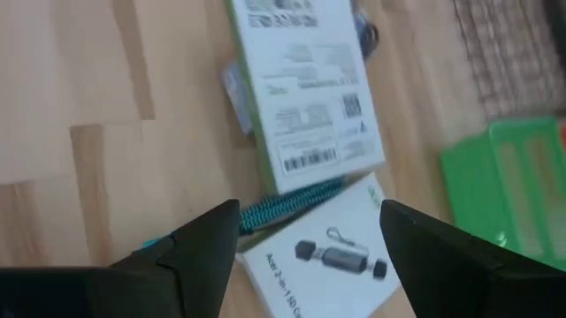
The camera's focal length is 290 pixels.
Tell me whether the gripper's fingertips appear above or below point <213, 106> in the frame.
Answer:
below
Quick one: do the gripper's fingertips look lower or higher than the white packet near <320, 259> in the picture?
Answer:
higher
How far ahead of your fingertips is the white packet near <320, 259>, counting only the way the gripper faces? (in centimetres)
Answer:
5.8 centimetres
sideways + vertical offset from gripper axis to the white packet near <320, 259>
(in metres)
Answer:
right: 0.013 metres; down: 0.070 metres
